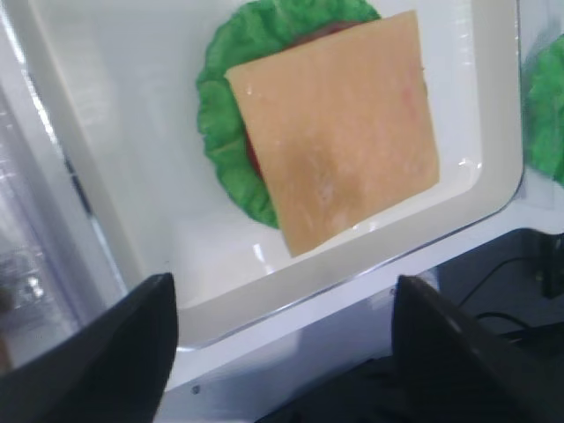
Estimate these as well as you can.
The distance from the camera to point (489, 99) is 28 centimeters.
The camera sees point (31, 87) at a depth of 18 centimeters.
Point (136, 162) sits 21 centimeters from the camera.
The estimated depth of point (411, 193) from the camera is 21 centimeters.
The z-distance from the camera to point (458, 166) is 29 centimeters.
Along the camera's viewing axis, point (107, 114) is 20 centimeters out.
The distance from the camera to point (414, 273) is 30 centimeters.
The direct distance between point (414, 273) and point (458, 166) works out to 8 centimeters.
